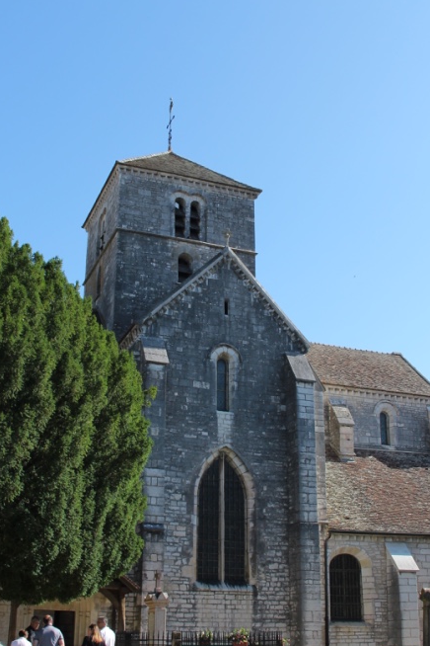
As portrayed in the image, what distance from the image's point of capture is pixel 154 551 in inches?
996

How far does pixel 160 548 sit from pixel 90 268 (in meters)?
15.6

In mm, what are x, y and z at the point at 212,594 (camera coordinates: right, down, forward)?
(-69, 8105, 26336)

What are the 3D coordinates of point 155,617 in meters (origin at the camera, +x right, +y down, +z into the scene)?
(-1.66, 8.20, 24.56)

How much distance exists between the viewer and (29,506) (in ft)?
62.6

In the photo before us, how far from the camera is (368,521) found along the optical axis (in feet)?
99.9

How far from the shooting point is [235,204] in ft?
117

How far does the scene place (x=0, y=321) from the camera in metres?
19.1

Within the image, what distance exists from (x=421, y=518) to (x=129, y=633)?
13.4m

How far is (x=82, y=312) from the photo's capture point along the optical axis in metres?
23.0

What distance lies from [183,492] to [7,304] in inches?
389

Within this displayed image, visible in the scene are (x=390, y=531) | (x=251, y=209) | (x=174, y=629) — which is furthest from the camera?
(x=251, y=209)

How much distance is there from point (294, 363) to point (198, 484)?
209 inches

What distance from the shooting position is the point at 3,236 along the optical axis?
21.6 meters

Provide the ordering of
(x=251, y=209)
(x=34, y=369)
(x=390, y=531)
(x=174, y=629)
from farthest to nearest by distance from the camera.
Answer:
(x=251, y=209) → (x=390, y=531) → (x=174, y=629) → (x=34, y=369)

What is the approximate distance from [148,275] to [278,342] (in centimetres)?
599

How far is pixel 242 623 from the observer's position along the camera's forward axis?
26446 mm

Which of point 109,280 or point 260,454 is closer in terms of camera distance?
point 260,454

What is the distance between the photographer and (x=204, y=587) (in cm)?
2634

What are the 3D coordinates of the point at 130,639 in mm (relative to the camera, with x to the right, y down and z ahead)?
(-2156, 8103, 22636)

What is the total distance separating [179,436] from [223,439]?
151 cm

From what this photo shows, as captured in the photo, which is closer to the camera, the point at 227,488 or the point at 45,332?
the point at 45,332

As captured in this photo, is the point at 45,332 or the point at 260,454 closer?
the point at 45,332
